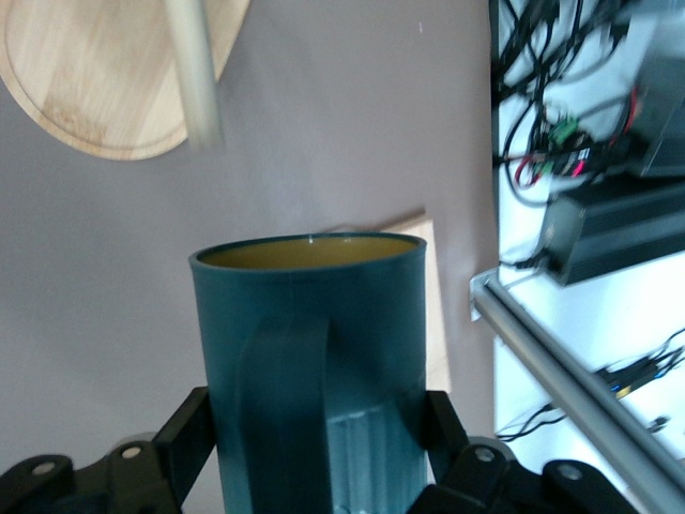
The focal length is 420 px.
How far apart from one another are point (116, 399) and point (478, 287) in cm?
46.2

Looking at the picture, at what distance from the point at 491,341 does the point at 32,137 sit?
60.7 centimetres

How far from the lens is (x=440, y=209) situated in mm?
468

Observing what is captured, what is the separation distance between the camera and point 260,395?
96 millimetres

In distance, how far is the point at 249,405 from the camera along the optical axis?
0.318ft

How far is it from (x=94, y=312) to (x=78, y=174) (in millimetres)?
143

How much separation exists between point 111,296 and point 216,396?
0.334 m

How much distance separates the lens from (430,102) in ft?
1.299

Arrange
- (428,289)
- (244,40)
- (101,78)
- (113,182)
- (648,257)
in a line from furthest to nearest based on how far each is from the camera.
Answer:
(648,257) > (428,289) > (113,182) > (244,40) > (101,78)

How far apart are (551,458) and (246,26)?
3.588ft

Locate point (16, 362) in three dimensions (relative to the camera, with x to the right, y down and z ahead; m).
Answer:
(-0.326, 0.100, 0.408)

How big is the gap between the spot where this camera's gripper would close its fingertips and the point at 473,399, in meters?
0.629

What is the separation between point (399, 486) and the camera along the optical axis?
0.424 feet

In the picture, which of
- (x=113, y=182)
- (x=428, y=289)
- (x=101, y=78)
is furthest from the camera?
(x=428, y=289)

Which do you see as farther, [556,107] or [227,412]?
[556,107]

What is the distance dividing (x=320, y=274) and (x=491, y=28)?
372 millimetres

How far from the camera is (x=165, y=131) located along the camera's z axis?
32.9 cm

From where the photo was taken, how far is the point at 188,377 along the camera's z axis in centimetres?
48.9

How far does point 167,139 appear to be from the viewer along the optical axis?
0.333m

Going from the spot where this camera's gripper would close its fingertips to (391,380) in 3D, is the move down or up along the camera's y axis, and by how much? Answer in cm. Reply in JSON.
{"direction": "up", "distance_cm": 2.8}

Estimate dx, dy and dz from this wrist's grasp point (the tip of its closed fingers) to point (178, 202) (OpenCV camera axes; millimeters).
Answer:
(-141, -115, 208)

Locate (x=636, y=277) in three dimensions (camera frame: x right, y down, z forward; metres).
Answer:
(0.487, 0.027, 0.690)

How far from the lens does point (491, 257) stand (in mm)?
533

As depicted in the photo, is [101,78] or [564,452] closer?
[101,78]

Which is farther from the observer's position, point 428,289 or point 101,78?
point 428,289

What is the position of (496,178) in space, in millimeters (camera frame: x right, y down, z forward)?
(173, -96, 477)

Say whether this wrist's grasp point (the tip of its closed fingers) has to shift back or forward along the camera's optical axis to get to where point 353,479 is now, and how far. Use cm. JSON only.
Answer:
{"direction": "back", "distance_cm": 4.4}
